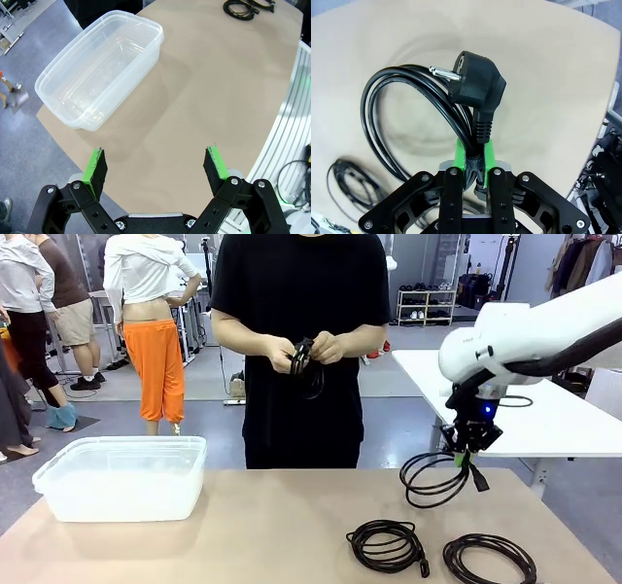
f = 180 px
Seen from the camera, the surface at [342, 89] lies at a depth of 20.1 cm.
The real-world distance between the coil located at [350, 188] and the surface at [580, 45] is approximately 47.3 cm.
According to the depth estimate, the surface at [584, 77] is 17.9 cm from the camera.
